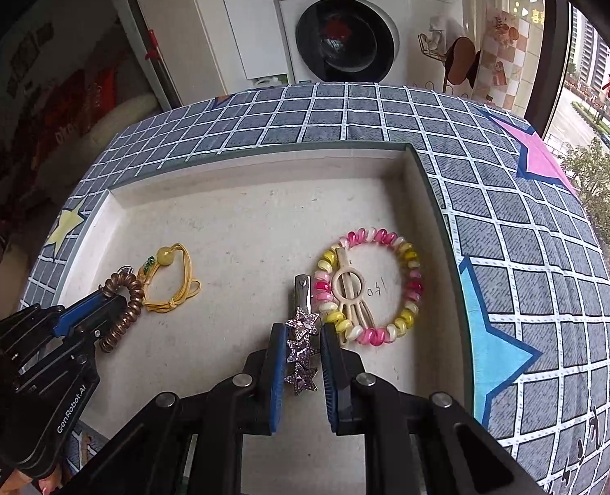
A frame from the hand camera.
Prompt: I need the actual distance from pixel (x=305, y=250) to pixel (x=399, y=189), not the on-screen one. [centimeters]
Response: 8.6

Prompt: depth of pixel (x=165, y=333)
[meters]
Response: 0.139

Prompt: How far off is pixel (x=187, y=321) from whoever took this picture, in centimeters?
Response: 14.2

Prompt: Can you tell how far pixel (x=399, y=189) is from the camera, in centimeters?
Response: 17.8

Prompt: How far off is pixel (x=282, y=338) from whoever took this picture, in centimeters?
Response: 10.7

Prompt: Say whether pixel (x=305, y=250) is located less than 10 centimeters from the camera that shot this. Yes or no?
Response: no

